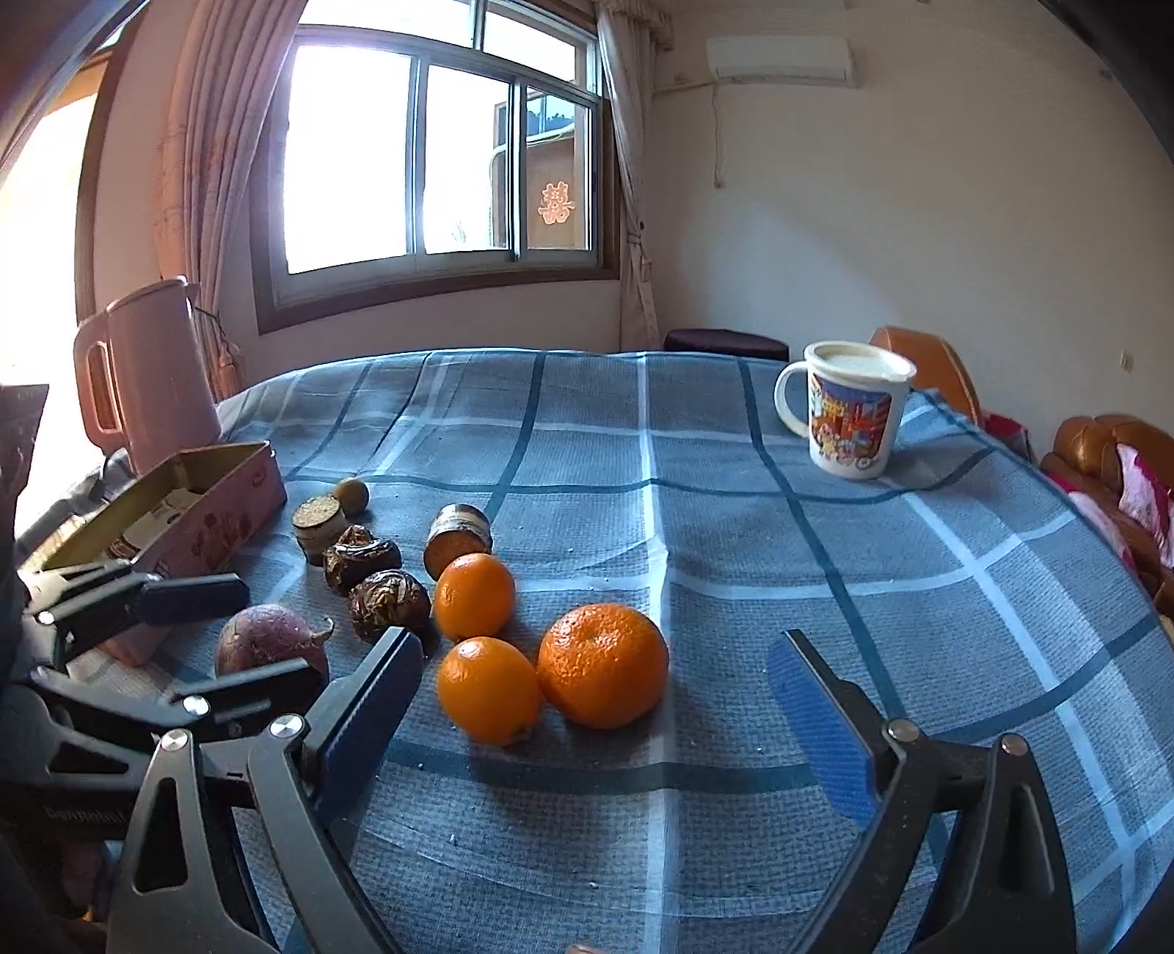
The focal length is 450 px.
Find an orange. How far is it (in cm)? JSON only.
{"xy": [605, 657], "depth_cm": 14.1}
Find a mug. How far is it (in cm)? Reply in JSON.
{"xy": [858, 385], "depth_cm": 28.5}
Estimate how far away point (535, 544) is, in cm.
25.7
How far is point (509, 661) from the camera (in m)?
0.144
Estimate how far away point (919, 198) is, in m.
1.364
